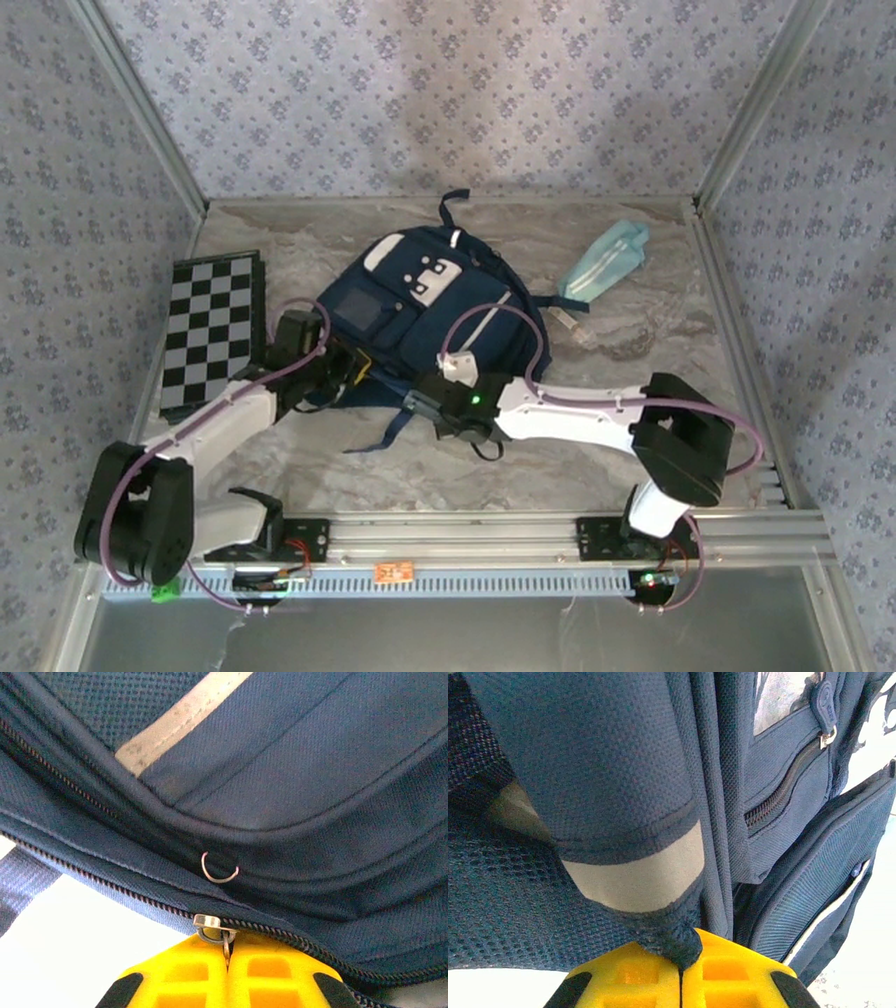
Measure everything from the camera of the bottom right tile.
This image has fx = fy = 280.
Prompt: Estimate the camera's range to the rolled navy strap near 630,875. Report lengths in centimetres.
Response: It's about 6.1 centimetres away.

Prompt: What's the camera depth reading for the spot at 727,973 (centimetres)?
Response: 7.0 centimetres or so.

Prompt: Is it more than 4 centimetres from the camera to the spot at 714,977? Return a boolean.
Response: True

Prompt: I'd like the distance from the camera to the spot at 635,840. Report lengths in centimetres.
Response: Roughly 5.8 centimetres.

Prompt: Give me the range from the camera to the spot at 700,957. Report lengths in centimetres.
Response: Roughly 7.0 centimetres.

